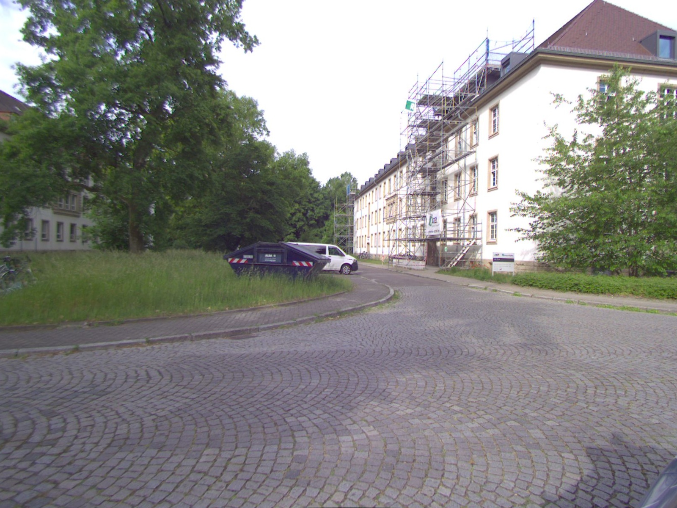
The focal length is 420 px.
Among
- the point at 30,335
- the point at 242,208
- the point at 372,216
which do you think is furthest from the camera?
the point at 372,216

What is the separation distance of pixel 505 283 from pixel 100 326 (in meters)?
17.0

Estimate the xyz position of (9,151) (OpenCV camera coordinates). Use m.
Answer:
(-19.39, -5.83, 25.35)

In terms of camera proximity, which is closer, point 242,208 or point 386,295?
point 386,295

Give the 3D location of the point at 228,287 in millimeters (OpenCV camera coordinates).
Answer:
(-2996, 879, 11560)

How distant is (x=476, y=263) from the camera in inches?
1150

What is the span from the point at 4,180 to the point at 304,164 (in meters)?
35.2

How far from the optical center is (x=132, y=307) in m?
9.30

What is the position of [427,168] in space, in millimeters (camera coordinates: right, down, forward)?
(7912, -7292, 36810)

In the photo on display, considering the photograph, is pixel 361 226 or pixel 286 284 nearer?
pixel 286 284

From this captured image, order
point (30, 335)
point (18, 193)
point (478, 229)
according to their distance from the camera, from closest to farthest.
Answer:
1. point (30, 335)
2. point (18, 193)
3. point (478, 229)

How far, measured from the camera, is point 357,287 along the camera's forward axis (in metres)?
17.0

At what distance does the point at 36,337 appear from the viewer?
725cm

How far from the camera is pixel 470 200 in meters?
31.5

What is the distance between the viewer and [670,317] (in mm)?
10285

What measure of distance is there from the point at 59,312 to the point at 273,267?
6.77m

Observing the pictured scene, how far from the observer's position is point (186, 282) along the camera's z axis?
12.0m

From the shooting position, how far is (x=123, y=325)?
27.6 feet

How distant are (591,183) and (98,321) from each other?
19806 millimetres

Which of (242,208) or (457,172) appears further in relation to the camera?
(242,208)

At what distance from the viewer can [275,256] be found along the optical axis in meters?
14.4

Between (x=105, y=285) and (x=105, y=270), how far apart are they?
1.13ft

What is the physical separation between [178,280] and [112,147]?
1905cm
